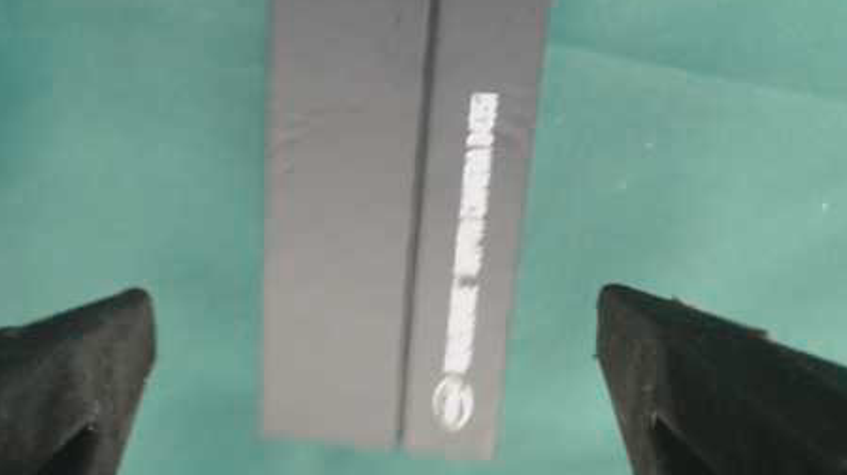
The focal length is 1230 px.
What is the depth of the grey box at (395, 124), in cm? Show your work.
Physical size: about 5.1 cm
Edges: (266, 121), (532, 128)
Size in pixels = sqrt((532 - 266)^2 + (128 - 121)^2) = 266 px
Distance = focal length * physical size / size in pixels = 1230 * 5.1 / 266 = 23.6 cm
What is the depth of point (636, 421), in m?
0.148
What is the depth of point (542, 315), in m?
0.351
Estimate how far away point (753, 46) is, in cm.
31.3
